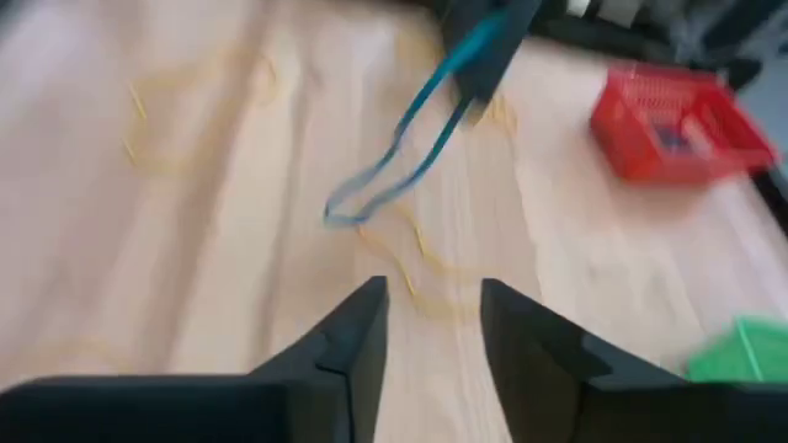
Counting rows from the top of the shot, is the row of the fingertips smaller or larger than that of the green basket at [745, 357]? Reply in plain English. The row number is smaller for the fingertips.
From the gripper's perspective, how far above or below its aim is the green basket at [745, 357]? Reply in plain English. Aligning the fingers with the green basket at [745, 357], as seen in the wrist camera, takes a vertical move of 10.5 centimeters down.
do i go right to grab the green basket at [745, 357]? Yep
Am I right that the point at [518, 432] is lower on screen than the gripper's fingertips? Yep.
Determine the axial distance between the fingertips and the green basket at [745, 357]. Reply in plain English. Along where the gripper points, the separation between its tips and the green basket at [745, 357] is 10.2 centimeters.
